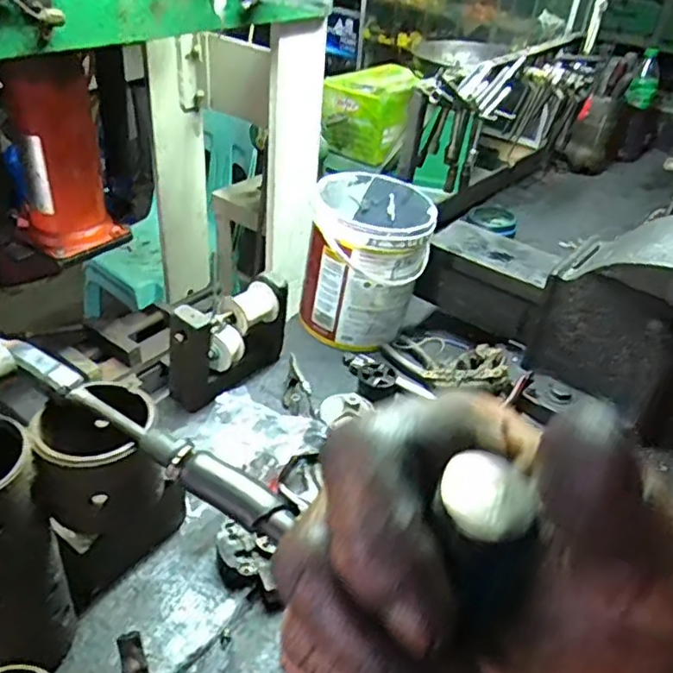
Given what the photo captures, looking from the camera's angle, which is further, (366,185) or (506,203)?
(506,203)

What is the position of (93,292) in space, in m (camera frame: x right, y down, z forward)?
(-0.705, -0.129, 1.848)

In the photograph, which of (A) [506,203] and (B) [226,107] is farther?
(A) [506,203]

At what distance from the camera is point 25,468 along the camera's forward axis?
0.44 metres

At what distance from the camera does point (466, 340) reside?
38.95 inches

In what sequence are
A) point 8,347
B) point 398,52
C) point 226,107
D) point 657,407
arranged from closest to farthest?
point 8,347 → point 657,407 → point 226,107 → point 398,52

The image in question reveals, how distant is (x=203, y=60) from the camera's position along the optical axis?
44.02 inches

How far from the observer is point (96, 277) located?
5.902 ft

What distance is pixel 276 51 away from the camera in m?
0.91

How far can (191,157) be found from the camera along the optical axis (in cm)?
121.4

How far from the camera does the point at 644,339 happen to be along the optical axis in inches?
30.50

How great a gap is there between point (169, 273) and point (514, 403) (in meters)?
0.80

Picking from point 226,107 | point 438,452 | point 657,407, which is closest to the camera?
point 438,452

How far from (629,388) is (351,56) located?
1.46 meters

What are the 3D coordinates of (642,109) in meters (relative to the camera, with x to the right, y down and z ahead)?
(0.784, -0.583, 1.631)

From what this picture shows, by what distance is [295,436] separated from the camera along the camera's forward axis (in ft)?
2.35

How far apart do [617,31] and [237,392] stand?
2.13 m

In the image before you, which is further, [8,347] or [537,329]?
[537,329]

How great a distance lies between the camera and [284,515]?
41.5 cm

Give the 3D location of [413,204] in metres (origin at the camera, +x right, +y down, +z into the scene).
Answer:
(0.115, -0.197, 0.946)

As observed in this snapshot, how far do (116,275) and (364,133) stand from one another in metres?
0.77

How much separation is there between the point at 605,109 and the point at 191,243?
1.00 metres

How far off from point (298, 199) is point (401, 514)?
0.91 m
